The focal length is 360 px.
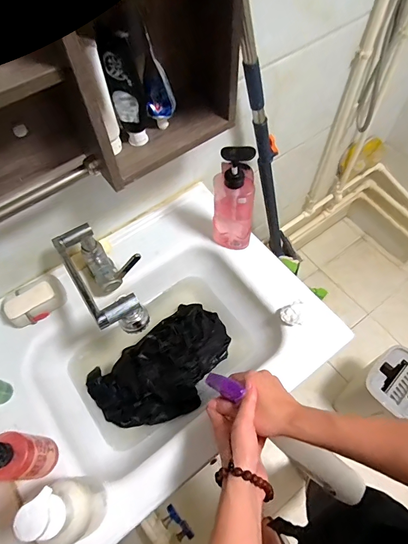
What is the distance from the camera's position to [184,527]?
3.572ft

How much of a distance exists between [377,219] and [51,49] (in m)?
1.796

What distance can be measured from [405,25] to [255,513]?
109.8cm

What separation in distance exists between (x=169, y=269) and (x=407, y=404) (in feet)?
2.882

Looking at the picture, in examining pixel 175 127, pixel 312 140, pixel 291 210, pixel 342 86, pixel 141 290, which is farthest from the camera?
pixel 291 210

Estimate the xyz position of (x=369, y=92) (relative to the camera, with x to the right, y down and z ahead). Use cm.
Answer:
(46.8, -50.8, 101.4)

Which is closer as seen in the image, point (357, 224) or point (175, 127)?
point (175, 127)

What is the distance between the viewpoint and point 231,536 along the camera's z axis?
0.388 meters

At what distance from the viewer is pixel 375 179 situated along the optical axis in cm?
157.8

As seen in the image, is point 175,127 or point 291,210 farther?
point 291,210

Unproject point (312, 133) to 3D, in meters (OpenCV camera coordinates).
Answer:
(0.337, -0.430, 1.108)

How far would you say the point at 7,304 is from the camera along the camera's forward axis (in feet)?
2.187

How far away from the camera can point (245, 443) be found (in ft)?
1.478

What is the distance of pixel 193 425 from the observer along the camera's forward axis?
2.118 feet

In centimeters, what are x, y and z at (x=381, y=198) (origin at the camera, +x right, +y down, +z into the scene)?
(78.7, -32.5, 158.6)

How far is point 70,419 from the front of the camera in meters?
0.661

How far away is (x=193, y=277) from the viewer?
0.818m

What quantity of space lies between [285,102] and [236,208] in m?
0.473

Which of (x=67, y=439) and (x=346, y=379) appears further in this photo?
(x=346, y=379)

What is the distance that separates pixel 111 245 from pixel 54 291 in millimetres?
161

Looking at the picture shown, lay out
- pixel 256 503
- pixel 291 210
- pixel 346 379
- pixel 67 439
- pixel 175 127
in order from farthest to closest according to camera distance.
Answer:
pixel 346 379 → pixel 291 210 → pixel 67 439 → pixel 175 127 → pixel 256 503

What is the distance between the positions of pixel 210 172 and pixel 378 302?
124.4 centimetres

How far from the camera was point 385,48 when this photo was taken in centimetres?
90.0
